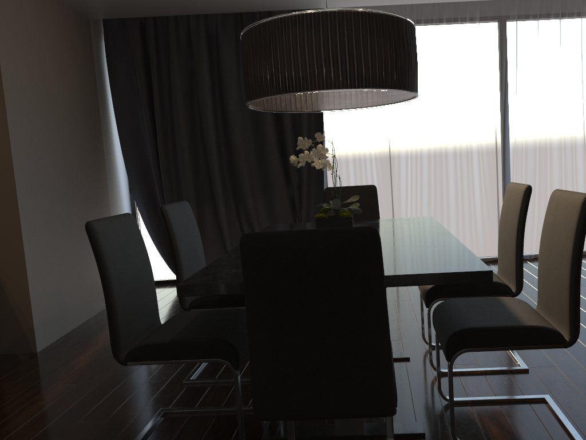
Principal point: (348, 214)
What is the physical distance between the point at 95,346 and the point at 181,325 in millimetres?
1669

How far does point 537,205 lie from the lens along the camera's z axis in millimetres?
5237

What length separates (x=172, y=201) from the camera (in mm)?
4777

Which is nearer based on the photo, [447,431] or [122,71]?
[447,431]

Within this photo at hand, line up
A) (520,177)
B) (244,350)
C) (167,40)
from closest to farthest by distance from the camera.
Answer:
1. (244,350)
2. (167,40)
3. (520,177)

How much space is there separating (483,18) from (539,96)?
0.97 metres

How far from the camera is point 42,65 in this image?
142 inches

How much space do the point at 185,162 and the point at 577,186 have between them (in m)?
3.96

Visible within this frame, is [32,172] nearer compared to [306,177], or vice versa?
[32,172]

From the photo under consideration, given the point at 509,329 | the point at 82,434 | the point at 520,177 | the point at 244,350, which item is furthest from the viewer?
the point at 520,177

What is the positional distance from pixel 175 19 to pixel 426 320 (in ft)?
11.6

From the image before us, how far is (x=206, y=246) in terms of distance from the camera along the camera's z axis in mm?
4792

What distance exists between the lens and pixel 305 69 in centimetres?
196

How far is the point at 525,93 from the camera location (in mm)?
5149

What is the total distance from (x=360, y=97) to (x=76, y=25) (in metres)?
3.15

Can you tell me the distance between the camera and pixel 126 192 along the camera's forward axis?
497 cm

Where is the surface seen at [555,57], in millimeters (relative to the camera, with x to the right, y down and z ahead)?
(2082, -1586, 5058)

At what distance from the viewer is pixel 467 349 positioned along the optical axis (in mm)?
1897

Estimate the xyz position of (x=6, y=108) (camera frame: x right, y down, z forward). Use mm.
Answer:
(-2155, -670, 3175)

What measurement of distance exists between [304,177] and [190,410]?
9.27ft

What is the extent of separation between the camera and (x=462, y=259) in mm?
1810

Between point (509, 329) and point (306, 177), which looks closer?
point (509, 329)

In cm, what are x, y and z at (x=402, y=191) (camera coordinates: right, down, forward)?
(55, -24, 515)
